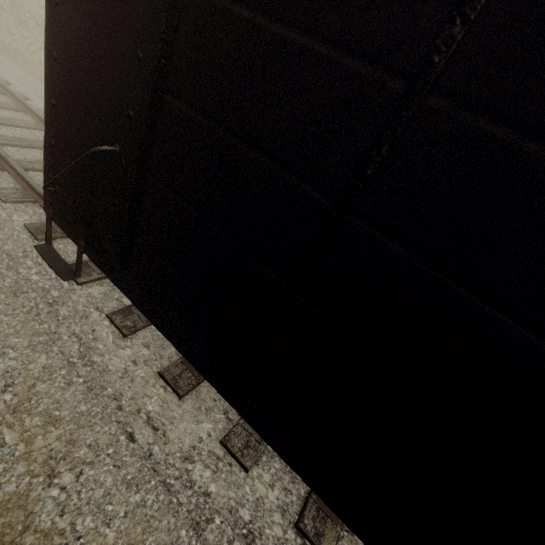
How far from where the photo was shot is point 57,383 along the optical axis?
281 centimetres

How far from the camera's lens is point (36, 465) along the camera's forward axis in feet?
7.50

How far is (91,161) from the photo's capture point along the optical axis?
2174mm

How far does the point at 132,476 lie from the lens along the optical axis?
2.50 metres

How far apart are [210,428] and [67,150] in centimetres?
301

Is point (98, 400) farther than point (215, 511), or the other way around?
point (98, 400)

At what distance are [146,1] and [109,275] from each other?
6.49 ft

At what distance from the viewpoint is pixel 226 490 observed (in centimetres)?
262

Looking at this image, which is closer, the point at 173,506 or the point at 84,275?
the point at 173,506

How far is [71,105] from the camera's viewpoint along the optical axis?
6.94ft

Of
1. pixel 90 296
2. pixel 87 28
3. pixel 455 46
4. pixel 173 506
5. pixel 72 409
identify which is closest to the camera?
pixel 455 46

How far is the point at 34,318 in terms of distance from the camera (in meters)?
3.21

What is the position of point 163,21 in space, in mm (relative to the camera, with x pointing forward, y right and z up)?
(1503, -604, 1383)

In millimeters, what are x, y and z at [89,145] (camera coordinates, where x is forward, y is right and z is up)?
(2131, -1428, 996)

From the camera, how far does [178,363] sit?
335 centimetres

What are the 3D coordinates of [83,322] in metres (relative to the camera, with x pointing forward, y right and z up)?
(3.31, -2.29, -0.61)

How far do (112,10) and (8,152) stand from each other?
5557 millimetres

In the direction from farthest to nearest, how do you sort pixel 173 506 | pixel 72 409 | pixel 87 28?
pixel 72 409 → pixel 173 506 → pixel 87 28

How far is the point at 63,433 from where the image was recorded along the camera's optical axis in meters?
2.53

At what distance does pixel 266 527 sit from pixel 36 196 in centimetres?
570

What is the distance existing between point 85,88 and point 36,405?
2.82 metres

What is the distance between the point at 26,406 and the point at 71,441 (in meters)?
0.55

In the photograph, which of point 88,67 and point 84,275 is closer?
point 88,67
